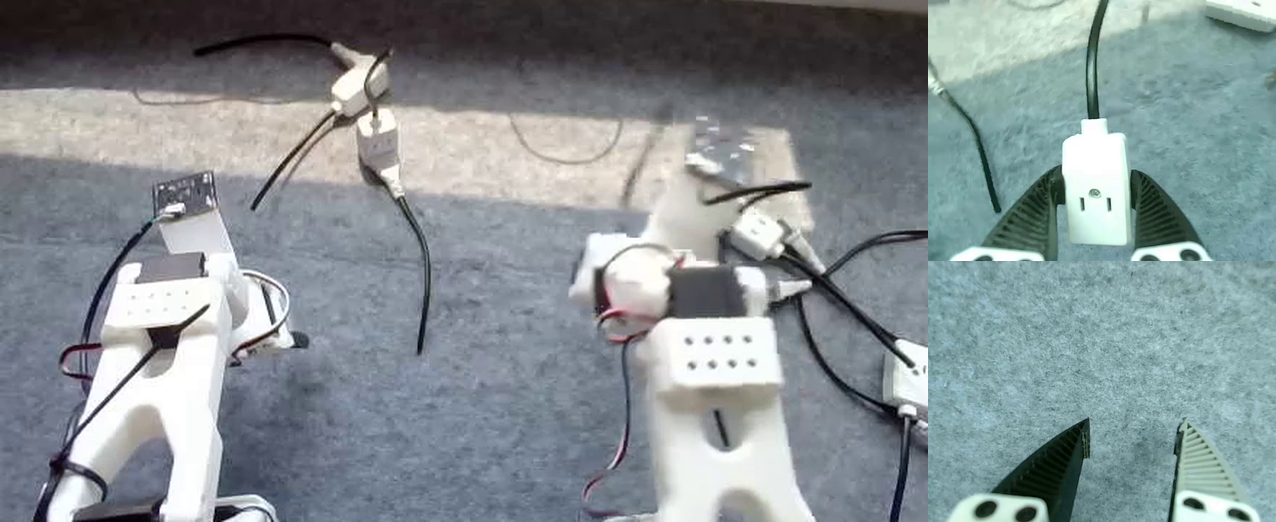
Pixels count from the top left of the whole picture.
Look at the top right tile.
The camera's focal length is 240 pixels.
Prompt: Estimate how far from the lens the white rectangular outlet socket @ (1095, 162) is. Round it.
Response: 11 centimetres.

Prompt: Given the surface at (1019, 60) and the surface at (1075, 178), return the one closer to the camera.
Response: The surface at (1075, 178).

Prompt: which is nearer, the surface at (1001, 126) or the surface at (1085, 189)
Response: The surface at (1085, 189).

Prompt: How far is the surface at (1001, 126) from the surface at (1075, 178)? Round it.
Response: 13 centimetres.

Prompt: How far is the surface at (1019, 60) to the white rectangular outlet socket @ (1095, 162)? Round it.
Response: 15 centimetres.

